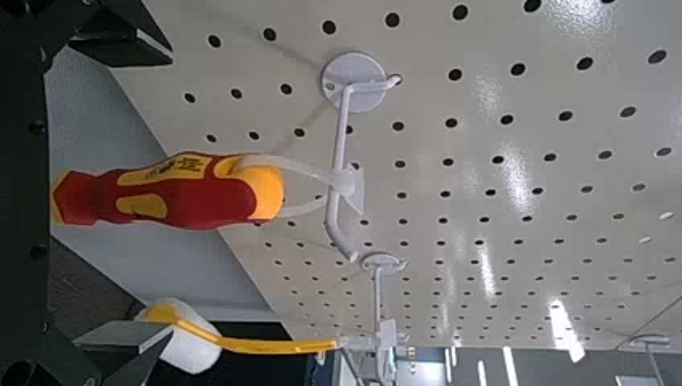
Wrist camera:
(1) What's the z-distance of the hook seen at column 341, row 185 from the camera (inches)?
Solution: It's about 5.0 inches away.
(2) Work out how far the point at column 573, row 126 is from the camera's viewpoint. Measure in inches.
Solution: 7.3 inches, roughly.
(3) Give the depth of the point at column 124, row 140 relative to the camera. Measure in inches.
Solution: Depth: 11.0 inches.
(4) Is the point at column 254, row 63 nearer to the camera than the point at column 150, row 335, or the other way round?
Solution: Going with the point at column 150, row 335.
